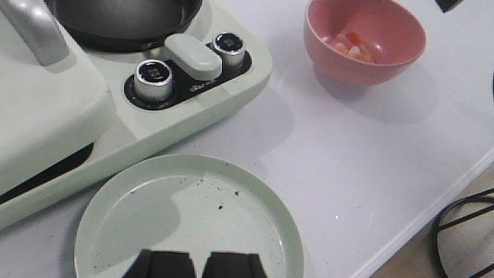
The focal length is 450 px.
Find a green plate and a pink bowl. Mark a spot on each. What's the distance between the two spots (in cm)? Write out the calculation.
Green plate: at (198, 206), depth ≈ 40.9 cm
Pink bowl: at (344, 16), depth ≈ 55.5 cm
Gap across the image ≈ 28.4 cm
Depth gap = 55.5 − 40.9 = 14.6 cm
Distance = √(gap across the image² + depth gap²) = √(28.4² + 14.6²) = 31.9 cm
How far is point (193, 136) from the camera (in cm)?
46.0
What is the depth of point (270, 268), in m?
0.383
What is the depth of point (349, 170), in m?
0.461
